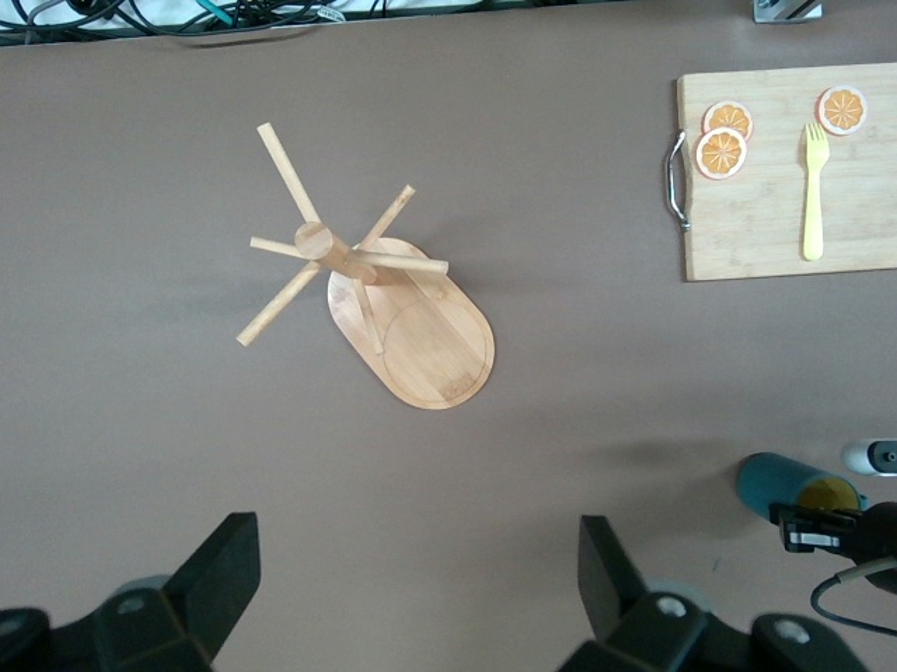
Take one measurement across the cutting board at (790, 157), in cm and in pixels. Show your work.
Actual span: about 23.9 cm
Opposite edges: (786, 68), (796, 274)
Apparent span = sqrt((796 - 786)^2 + (274 - 68)^2) = 206 px
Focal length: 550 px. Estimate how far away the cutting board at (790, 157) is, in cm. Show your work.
Depth = focal length * actual span / apparent span = 550 * 23.9 / 206 = 63.8 cm
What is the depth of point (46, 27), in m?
0.595
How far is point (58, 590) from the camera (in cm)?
63.0
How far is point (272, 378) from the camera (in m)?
0.631
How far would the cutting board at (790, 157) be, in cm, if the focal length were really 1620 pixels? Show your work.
Depth = focal length * actual span / apparent span = 1620 * 23.9 / 206 = 188.0 cm
